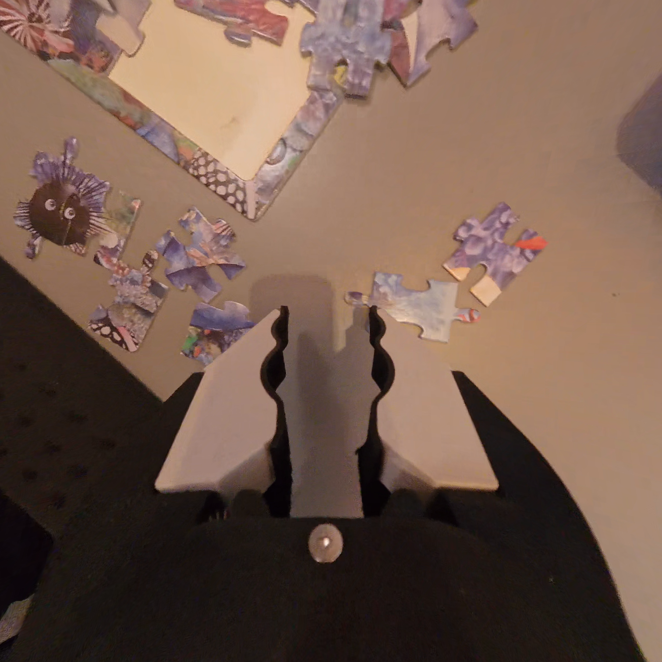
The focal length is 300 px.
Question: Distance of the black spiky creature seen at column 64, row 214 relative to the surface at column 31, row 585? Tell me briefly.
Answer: Looks like 36.0 cm.

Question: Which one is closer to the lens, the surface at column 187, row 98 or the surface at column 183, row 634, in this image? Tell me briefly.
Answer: The surface at column 183, row 634, I think.

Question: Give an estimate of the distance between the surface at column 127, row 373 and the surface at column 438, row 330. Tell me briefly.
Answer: About 18.8 cm.

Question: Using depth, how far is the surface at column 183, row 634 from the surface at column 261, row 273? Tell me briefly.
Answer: 15.7 cm or so.

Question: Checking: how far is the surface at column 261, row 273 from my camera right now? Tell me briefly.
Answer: Roughly 17.5 cm.

